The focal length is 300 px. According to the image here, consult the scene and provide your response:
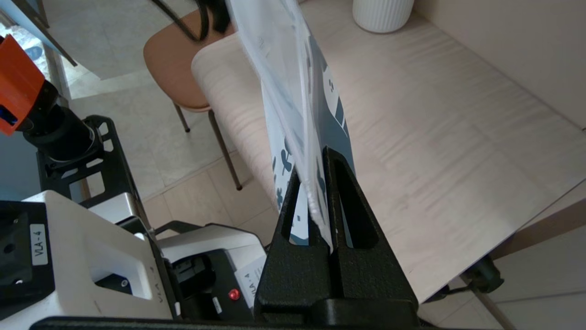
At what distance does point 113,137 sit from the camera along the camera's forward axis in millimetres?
615

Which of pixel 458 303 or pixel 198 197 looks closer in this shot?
pixel 458 303

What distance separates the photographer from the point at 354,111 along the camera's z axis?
0.394 m

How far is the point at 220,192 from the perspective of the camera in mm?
1221

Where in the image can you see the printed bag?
(297, 105)

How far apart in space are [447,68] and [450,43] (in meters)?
0.058

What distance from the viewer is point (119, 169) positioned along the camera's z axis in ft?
1.877

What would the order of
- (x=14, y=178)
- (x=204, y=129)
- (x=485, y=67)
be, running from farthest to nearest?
(x=204, y=129) → (x=14, y=178) → (x=485, y=67)

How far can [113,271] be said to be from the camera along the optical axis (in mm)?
423

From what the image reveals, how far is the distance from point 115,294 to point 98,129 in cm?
42.0

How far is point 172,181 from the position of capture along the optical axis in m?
1.276

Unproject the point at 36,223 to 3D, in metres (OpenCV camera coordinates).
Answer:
(-0.235, 0.054, 0.263)

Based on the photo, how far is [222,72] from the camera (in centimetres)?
45.2

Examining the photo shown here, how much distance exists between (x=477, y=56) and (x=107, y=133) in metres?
0.697

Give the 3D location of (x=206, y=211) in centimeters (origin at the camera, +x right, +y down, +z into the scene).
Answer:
(-36.0, 19.4, 118.7)

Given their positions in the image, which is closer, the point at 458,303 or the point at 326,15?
the point at 326,15

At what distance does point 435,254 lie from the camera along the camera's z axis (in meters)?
0.293

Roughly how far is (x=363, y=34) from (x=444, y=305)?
953 mm
